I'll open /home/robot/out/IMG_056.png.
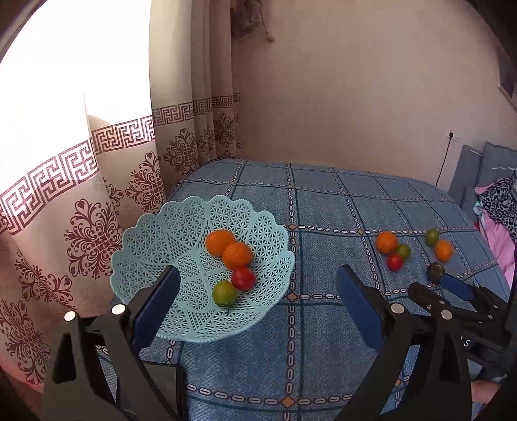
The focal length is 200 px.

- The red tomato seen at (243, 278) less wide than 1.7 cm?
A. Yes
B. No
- B
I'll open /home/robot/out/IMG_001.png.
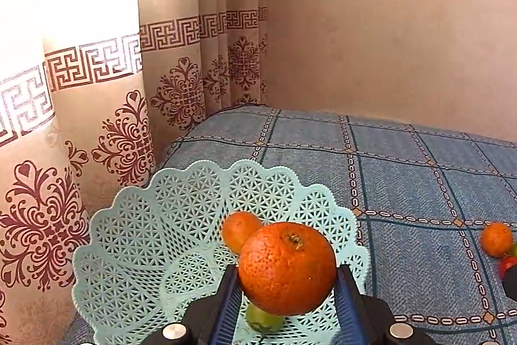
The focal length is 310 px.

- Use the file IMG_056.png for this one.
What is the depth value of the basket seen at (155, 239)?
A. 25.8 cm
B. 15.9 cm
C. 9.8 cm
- A
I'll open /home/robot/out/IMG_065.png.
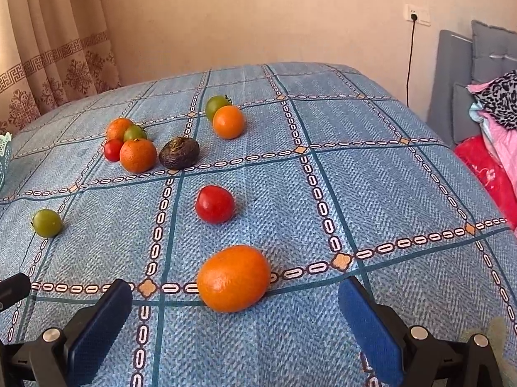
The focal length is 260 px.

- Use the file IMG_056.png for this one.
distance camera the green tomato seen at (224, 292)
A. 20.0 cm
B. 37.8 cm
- A
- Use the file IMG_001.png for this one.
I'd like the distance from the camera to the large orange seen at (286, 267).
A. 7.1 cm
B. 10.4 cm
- B
